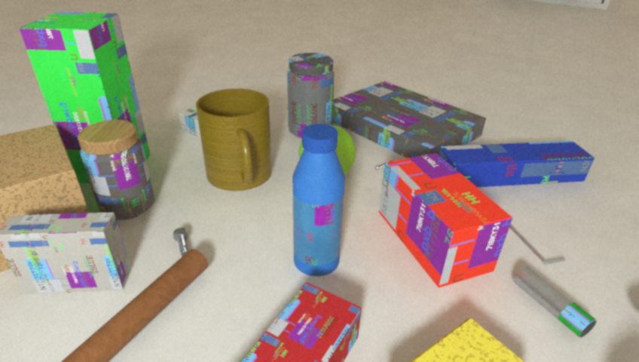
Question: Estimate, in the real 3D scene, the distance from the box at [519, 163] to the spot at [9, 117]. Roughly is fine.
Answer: 781 millimetres

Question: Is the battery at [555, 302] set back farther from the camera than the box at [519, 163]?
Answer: nope

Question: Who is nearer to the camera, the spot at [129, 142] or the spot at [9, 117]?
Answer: The nearer one is the spot at [129, 142].

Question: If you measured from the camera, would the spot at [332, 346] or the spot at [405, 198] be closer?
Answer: Pretty sure it's the spot at [332, 346].

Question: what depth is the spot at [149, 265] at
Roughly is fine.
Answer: I'd estimate 424 millimetres.

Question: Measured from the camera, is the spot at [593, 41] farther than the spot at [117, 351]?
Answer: yep

